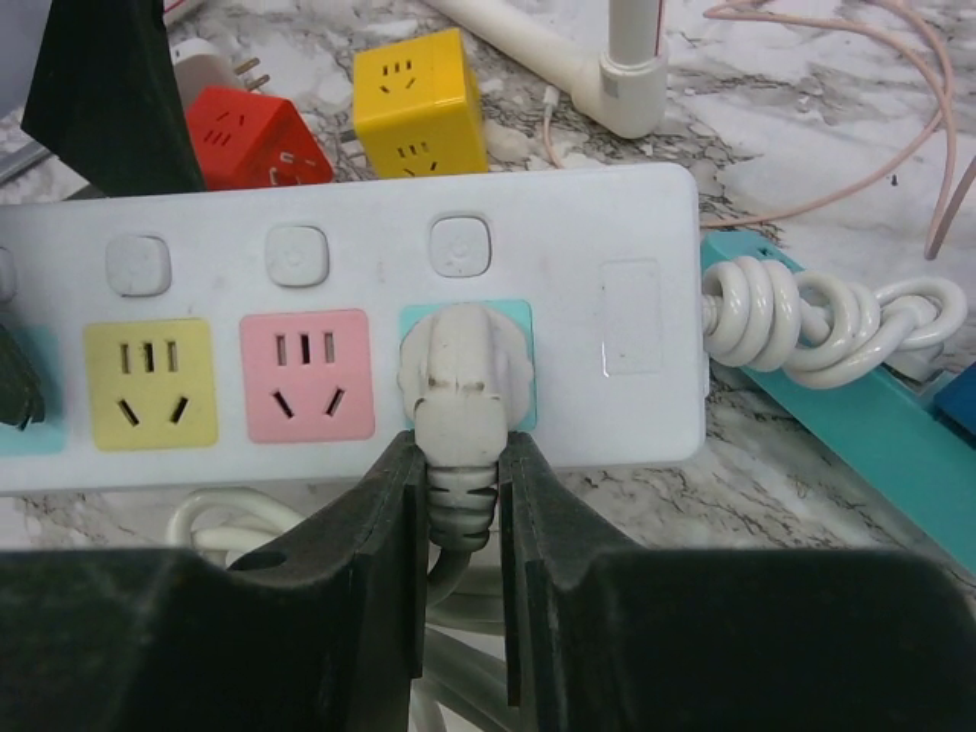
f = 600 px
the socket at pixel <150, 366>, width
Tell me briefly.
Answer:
3.3 cm wide.
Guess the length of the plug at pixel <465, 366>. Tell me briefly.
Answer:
Probably 4.5 cm.
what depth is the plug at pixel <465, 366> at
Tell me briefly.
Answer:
Close to 12.5 cm.
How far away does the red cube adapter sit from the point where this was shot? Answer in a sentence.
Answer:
It's 30.6 cm away.
